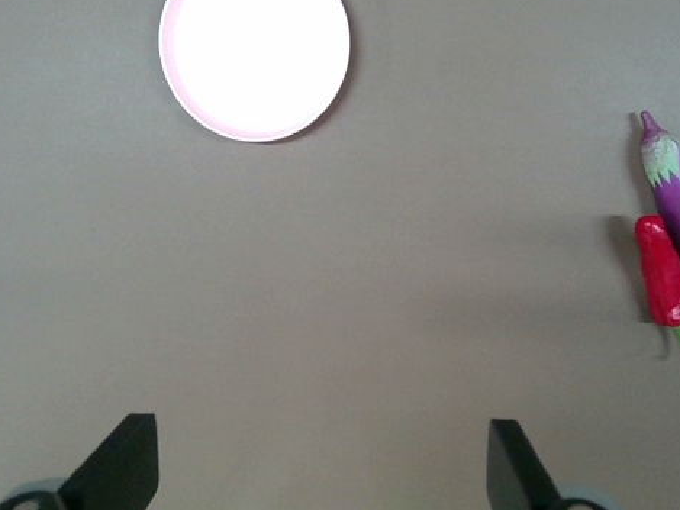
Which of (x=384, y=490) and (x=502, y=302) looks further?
(x=384, y=490)

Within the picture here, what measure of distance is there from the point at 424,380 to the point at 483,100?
1.055ft

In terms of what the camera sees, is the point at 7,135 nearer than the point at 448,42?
No

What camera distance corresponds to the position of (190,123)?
2.021 feet

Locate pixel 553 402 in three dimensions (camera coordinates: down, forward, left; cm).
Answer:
(17.1, 64.8, -24.8)

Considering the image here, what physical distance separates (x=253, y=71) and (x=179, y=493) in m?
0.513

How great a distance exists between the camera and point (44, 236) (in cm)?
65.4

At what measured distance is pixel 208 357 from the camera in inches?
26.29

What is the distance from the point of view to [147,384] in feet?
2.232

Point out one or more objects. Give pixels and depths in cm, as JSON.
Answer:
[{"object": "pink plate", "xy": [255, 42], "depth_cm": 58.8}]

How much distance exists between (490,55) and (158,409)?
1.825ft

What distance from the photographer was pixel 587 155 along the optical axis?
594 millimetres

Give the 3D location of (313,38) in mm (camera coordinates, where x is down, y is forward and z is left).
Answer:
(-227, 582, 27)

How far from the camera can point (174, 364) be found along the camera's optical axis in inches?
26.49

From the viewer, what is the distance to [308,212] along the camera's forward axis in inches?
24.65

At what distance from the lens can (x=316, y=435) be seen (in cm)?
67.7

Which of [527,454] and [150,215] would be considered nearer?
[527,454]

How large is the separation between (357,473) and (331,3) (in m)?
0.533
